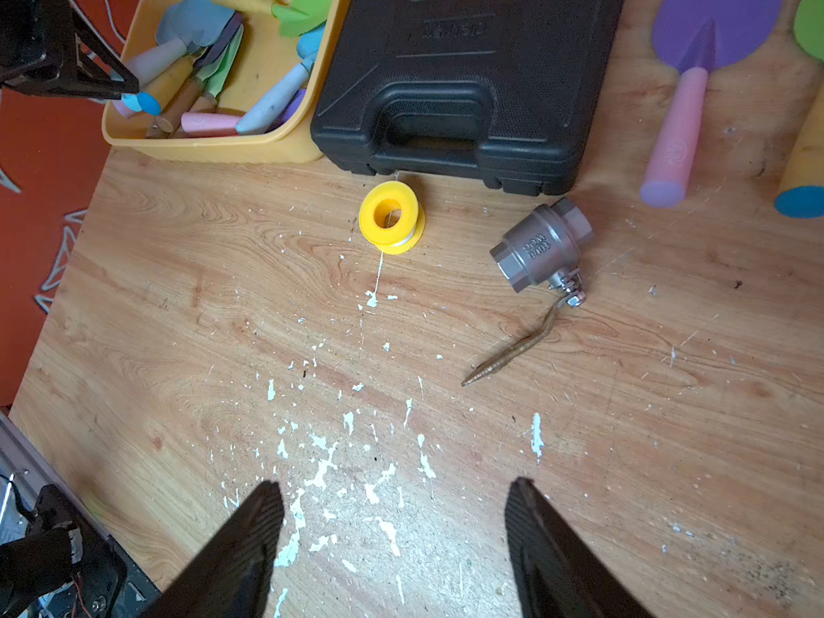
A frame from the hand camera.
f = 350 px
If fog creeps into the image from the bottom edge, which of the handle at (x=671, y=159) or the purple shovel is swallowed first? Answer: The handle
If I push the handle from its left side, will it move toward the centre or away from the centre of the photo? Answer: Away from the centre
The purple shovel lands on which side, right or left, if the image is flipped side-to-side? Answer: Left
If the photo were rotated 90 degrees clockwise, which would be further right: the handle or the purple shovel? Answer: The purple shovel
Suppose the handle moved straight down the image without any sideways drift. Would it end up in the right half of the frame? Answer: Yes
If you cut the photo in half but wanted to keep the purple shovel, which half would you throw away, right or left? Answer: Left
